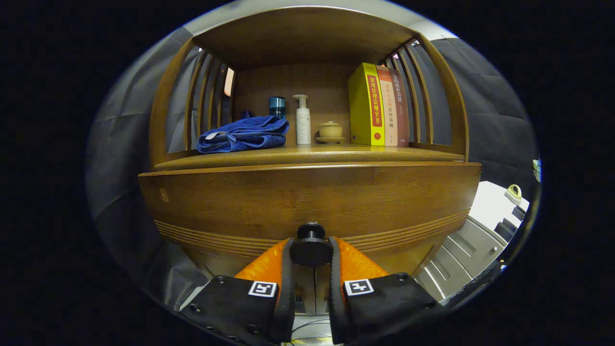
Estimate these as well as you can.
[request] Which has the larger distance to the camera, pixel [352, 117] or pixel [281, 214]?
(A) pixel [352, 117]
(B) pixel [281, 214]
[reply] A
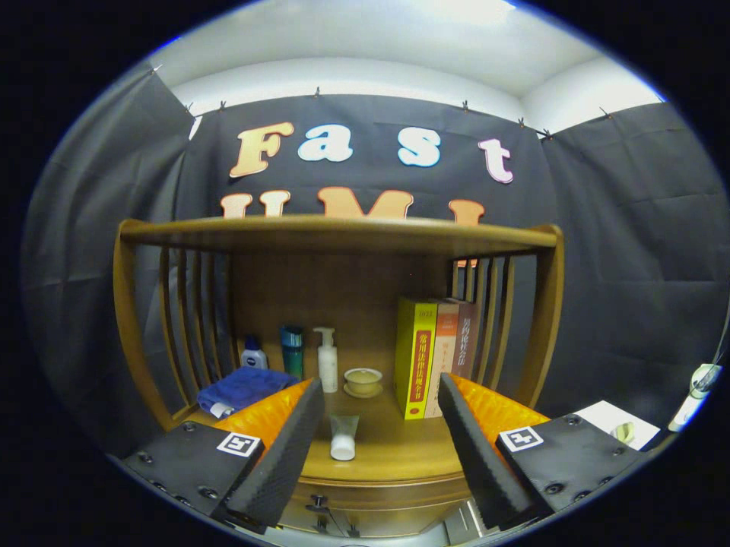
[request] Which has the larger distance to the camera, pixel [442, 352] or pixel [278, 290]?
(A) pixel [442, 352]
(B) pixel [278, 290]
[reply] B
